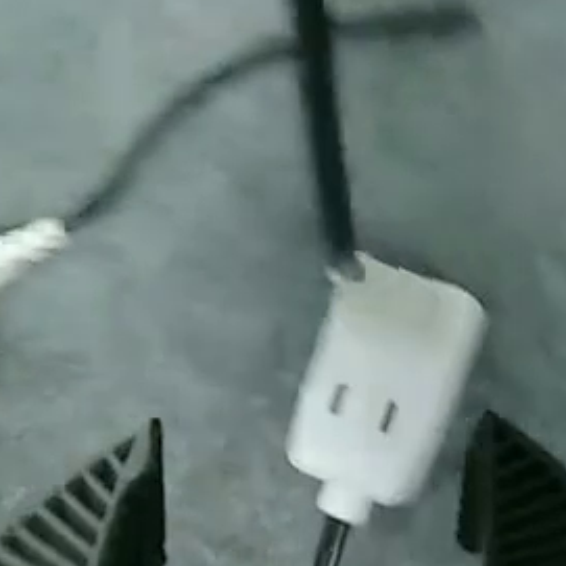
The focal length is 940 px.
The white two-prong plug at <402, 335>, length end to end? Spell it out.
=> Fifty-six millimetres
Width of the white two-prong plug at <402, 335> please. Spell it out.
=> Thirty-three millimetres
Please tell me the depth of the white two-prong plug at <402, 335> as seen from the camera. Spell it out.
=> Two hundred three millimetres
